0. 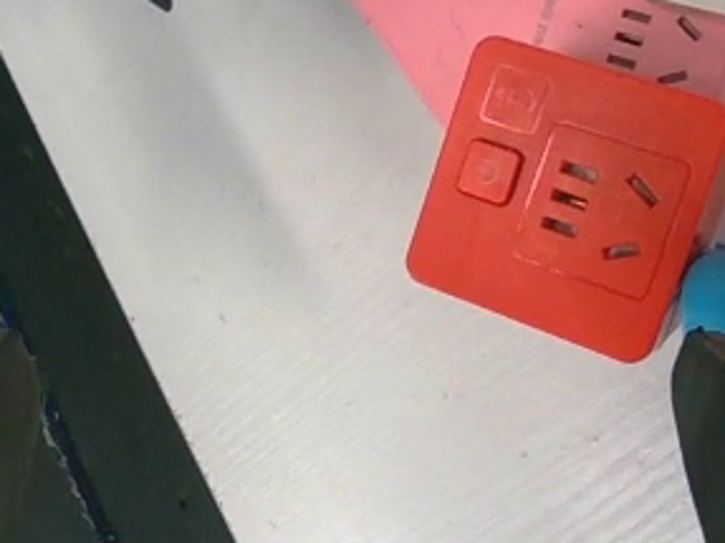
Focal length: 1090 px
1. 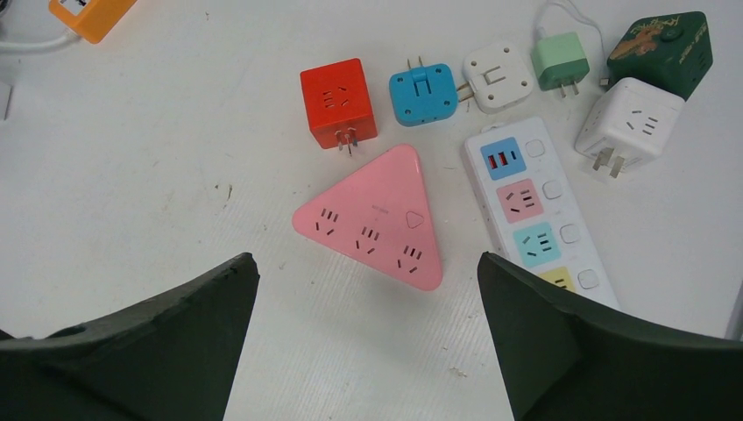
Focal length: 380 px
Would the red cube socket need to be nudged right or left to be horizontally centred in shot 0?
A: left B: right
A
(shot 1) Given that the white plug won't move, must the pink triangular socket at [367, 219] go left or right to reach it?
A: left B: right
B
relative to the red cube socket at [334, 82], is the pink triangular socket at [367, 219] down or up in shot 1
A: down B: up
A
